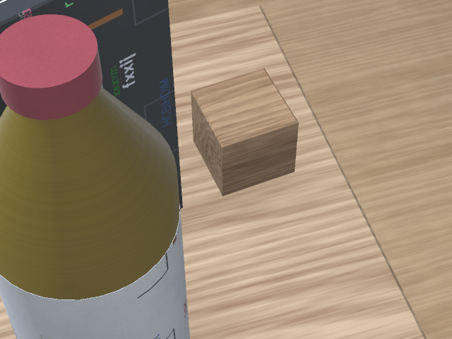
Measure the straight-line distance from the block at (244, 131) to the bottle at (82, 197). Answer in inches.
Approx. 7.0 inches.
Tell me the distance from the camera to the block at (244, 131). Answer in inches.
Approx. 17.6 inches.
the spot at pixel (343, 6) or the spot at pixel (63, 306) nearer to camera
The spot at pixel (63, 306).
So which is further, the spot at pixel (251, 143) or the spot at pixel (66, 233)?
The spot at pixel (251, 143).
